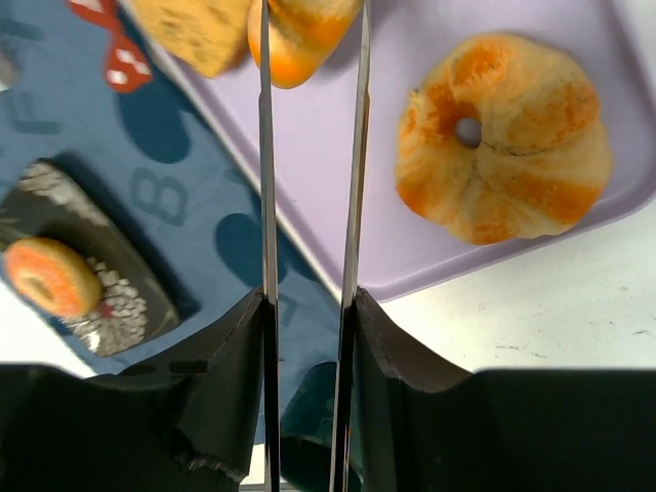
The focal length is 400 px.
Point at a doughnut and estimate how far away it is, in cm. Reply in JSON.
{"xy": [538, 169], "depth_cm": 18.9}
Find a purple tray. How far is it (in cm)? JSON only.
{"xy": [408, 255], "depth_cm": 29.1}
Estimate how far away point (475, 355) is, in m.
0.320
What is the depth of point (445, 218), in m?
0.235
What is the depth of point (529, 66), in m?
0.184
